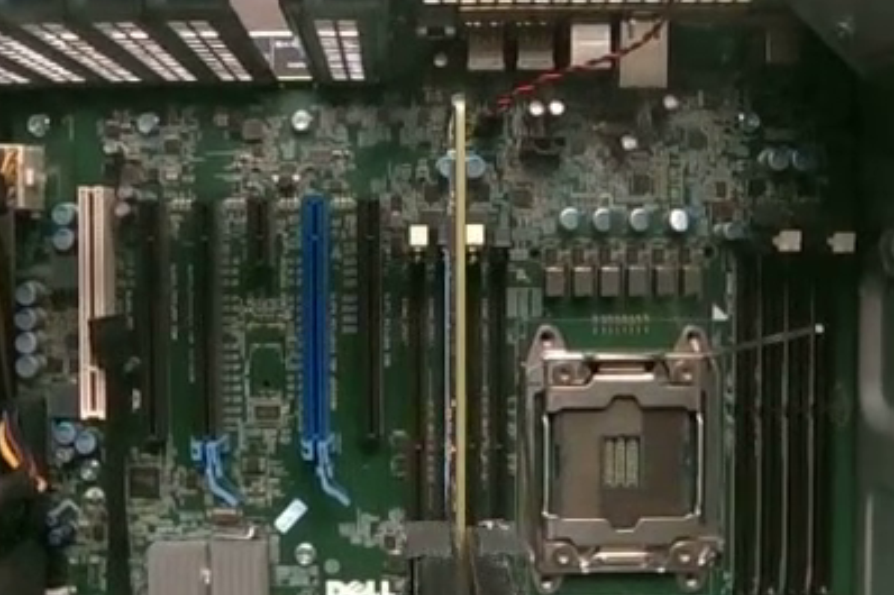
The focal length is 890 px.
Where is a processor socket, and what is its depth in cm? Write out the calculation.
Position in the image: (618, 468)
Edges: (621, 351), (621, 571)
Apparent size = 571 − 351 = 220 px
Real size ≈ 8.4 cm
Distance = focal length × real size / apparent size = 890 × 8.4 / 220 = 34.0 cm
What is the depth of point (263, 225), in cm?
32.9
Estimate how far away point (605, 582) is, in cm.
33.9
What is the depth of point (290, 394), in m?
0.338
